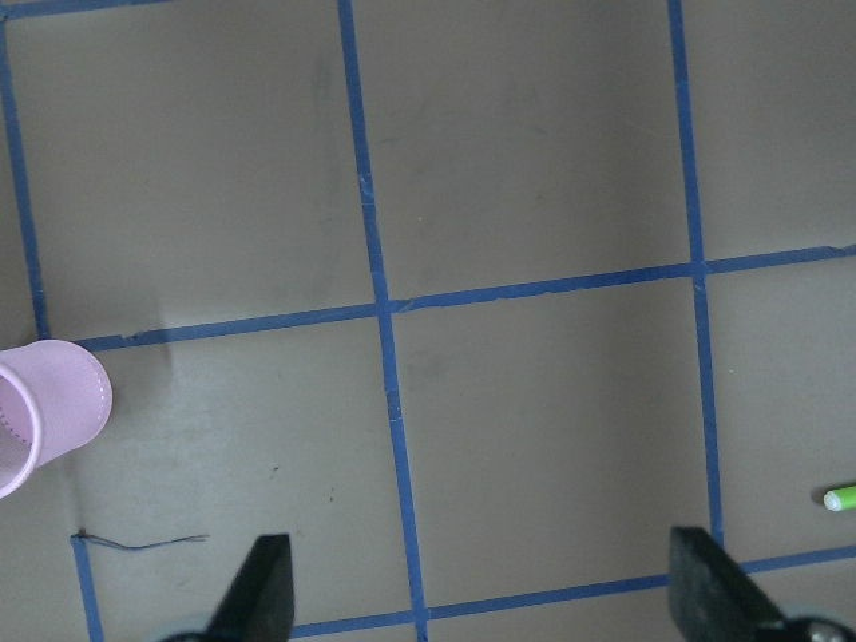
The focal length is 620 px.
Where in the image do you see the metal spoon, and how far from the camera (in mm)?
I can't answer that: there isn't a metal spoon in the photo.

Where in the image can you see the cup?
(42, 413)

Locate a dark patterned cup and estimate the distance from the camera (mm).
I can't tell, because I don't see any dark patterned cup.

